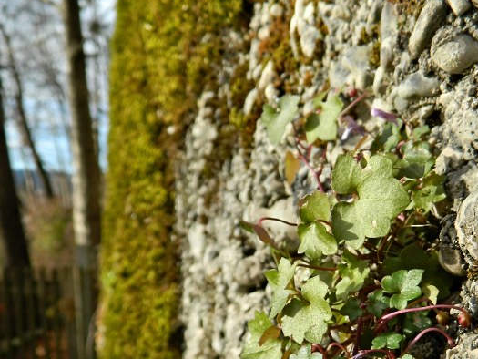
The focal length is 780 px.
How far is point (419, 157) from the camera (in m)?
0.310
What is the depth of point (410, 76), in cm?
31.9
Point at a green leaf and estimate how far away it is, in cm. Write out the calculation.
Position in the image: (371, 204)
Endpoints: (346, 241), (391, 162)
Size in pixels = √((391 − 346)² + (241 − 162)²) = 91 px
Physical size ≈ 3.4 cm
Depth = focal length × physical size / size in pixels = 780 × 3.4 / 91 = 29.1 cm
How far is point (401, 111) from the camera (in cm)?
32.9
